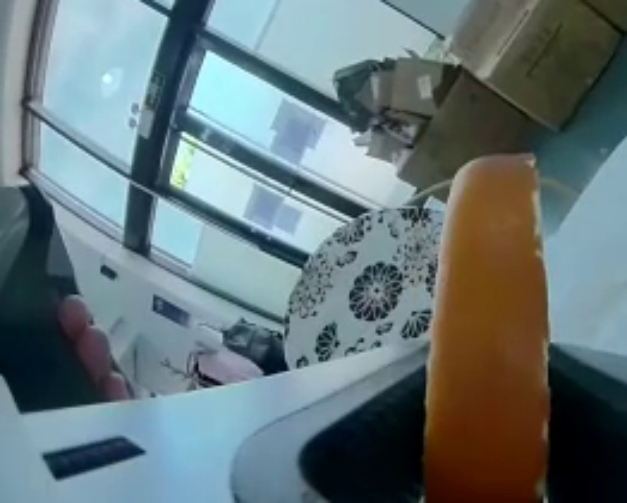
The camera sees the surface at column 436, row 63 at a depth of 1.8 m.
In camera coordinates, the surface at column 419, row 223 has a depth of 0.6 m.
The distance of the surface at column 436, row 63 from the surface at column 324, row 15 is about 1.2 m.
